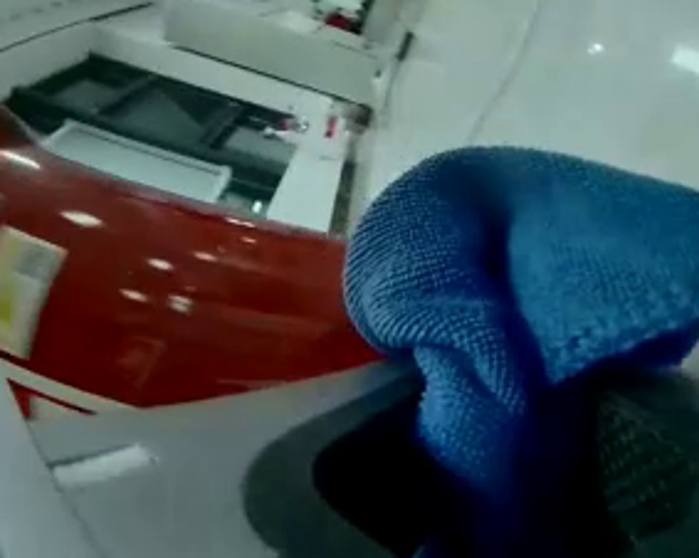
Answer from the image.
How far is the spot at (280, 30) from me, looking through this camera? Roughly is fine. about 260 cm
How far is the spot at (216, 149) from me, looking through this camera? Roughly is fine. about 253 cm
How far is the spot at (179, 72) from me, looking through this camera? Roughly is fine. about 291 cm
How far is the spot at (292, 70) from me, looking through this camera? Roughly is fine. about 280 cm
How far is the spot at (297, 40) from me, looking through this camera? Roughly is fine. about 264 cm
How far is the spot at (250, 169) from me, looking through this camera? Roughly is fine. about 249 cm
